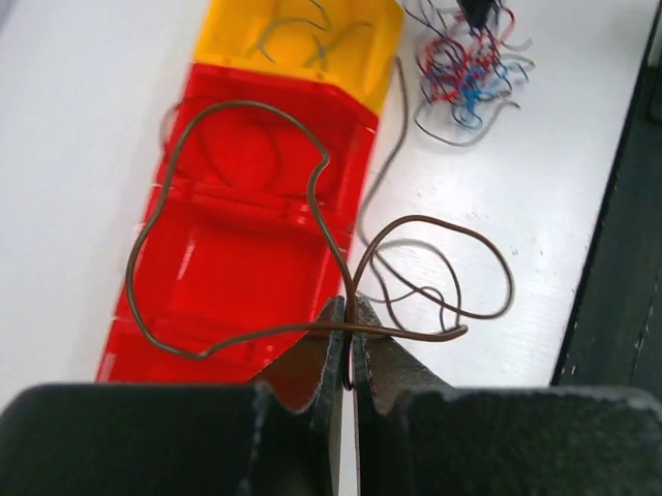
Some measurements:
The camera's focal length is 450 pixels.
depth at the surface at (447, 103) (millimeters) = 468
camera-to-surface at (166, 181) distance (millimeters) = 403
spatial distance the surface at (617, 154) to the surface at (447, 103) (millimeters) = 184
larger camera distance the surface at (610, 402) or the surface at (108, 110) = surface at (108, 110)
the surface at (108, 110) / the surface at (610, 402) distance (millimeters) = 594
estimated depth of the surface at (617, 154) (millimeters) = 445
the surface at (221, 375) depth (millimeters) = 443
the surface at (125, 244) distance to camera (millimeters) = 493
